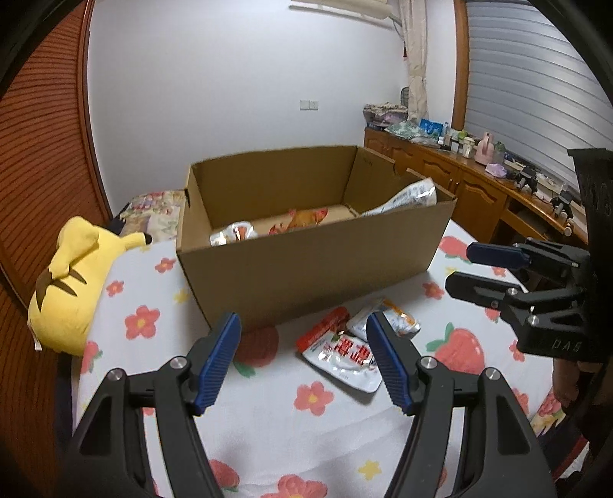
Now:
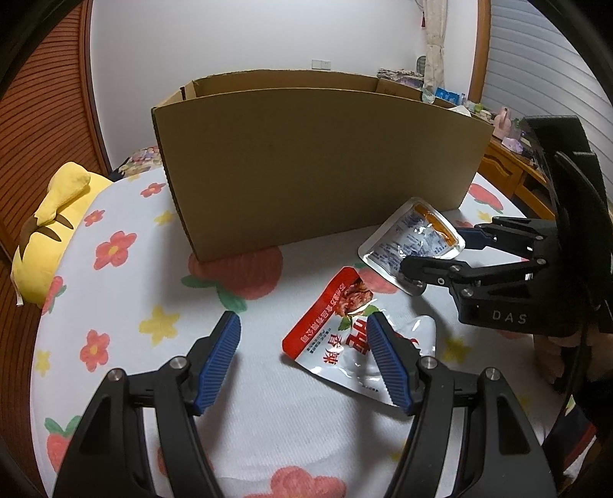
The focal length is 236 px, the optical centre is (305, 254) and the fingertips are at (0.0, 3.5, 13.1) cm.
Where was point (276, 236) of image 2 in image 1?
[275, 316]
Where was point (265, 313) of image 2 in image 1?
[269, 376]
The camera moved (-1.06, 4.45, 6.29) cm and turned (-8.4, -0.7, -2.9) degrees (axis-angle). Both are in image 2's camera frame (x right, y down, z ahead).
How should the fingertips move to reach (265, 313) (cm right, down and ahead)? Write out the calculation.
In image 1: (269, 376)
Lens distortion: too large to triangulate
Depth by eye ≈ 15.1 cm
Right of the camera = (x - centre x) · depth / focal length = (265 - 305) · 15.1 / 236 = -2.6 cm
Down from the camera = (y - centre y) · depth / focal length = (313 - 254) · 15.1 / 236 = 3.8 cm
Offset = (right, down, depth) - fingertips = (-2.6, 3.8, 15.1) - (0.0, 3.5, 13.1) = (-2.6, 0.3, 2.0) cm
Between the fingers? no
